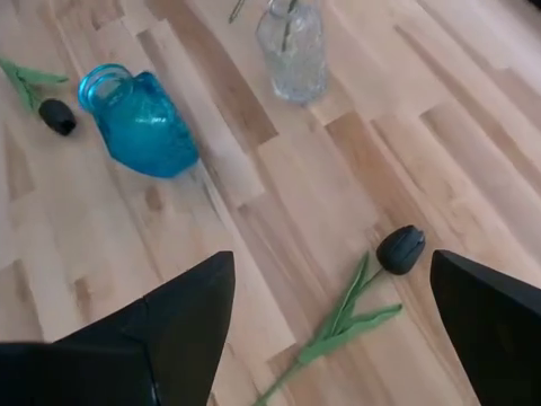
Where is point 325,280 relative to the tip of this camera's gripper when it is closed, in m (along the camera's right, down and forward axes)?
(0.033, 0.055, 0.240)

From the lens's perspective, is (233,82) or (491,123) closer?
(491,123)

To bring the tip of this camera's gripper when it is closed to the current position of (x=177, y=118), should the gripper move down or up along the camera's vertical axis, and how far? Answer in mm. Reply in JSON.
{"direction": "up", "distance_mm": 94}

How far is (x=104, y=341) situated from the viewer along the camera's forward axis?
61mm

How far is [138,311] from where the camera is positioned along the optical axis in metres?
0.071

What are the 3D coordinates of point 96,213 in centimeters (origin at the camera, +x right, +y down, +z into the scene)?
(-19.0, 1.2, 42.0)

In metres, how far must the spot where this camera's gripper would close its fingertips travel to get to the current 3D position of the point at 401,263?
0.229

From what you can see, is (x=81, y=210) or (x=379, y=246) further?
(x=81, y=210)

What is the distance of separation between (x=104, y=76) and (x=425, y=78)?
0.315m

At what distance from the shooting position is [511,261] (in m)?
0.316

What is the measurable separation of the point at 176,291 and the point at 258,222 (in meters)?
0.299

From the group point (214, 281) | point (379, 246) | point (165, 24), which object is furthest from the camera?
point (165, 24)

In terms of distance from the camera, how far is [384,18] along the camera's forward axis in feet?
1.381

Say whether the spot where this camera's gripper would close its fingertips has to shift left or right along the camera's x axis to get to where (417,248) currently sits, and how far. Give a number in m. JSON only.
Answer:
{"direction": "right", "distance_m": 0.110}

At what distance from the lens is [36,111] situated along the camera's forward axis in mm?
482

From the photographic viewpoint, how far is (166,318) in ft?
0.223

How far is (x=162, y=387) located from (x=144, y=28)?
1.696 feet

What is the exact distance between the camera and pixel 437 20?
1.331 feet

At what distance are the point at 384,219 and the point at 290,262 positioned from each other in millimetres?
102

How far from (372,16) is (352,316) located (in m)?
0.342

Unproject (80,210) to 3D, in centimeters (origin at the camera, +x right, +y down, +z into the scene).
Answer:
(-20.9, 0.8, 42.5)

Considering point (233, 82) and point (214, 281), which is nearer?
point (214, 281)

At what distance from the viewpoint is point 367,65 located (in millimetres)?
406

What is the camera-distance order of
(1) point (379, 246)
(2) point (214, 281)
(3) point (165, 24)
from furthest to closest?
(3) point (165, 24) → (1) point (379, 246) → (2) point (214, 281)

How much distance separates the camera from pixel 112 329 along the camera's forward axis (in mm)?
64

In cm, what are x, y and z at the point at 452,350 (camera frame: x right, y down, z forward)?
(15.9, 12.9, 30.6)

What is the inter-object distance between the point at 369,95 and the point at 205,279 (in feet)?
1.181
